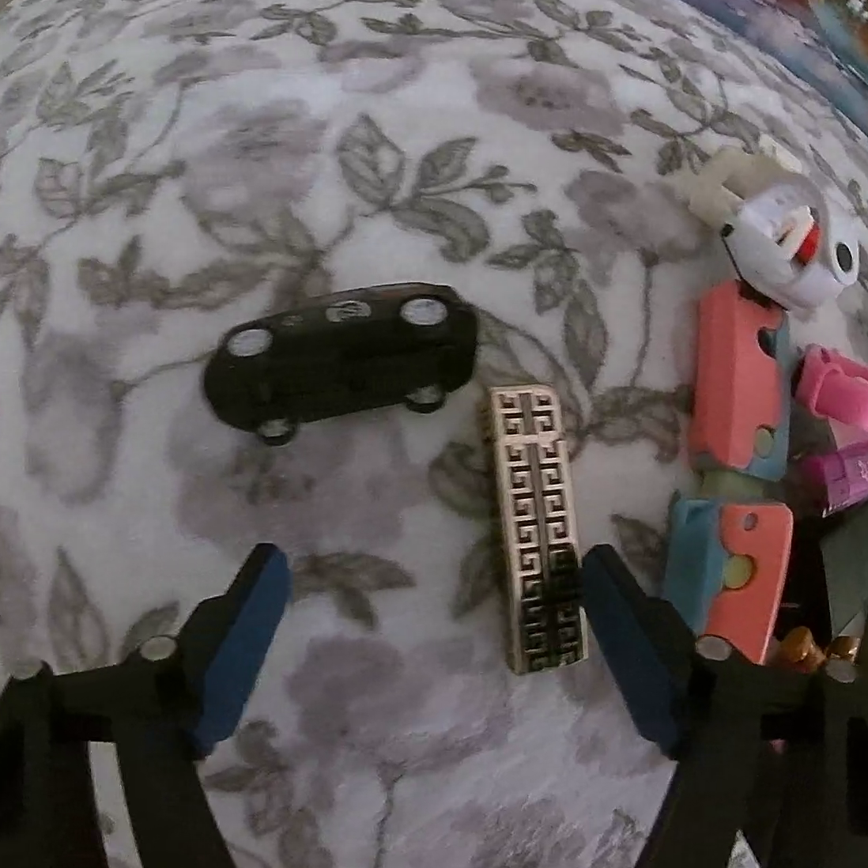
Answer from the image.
Input: Were the flowered cloth near (245, 111) exchanged with an item placed at the very middle of the picture, in which direction, left or right, would the item be carried?
Output: left
Input: Suppose the arm on whichever side of the frame is closer handles the flowered cloth near (245, 111). Is that the left-side arm?
Output: yes
